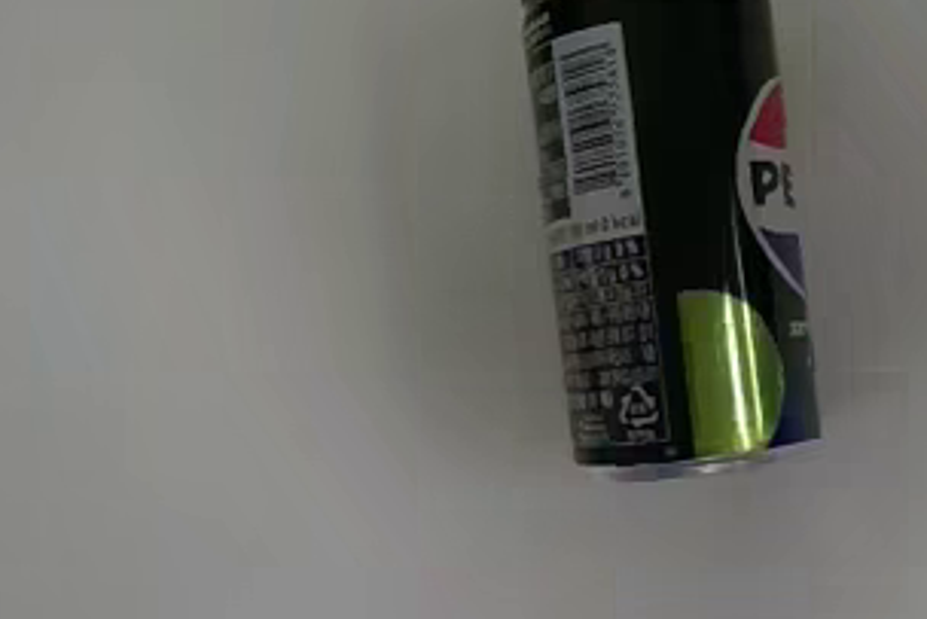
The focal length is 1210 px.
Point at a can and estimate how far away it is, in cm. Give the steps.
Pixel: (672, 221)
Endpoints: (544, 220), (795, 188)
Size in the image = sqrt((795 - 544)^2 + (220 - 188)^2) = 253 px
True size ≈ 5.1 cm
Depth = focal length * true size / size in the image = 1210 * 5.1 / 253 = 24.4 cm
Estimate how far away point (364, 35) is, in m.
0.295
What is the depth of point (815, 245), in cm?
27.2
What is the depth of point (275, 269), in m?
0.303
